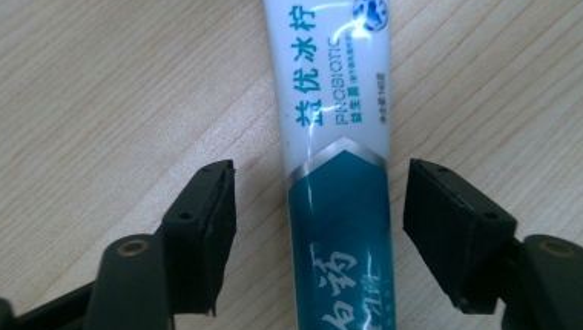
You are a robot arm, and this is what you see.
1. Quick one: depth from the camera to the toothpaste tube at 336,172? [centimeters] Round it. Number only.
10
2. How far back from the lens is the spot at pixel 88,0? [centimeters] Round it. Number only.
12
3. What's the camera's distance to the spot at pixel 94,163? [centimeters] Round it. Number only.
12
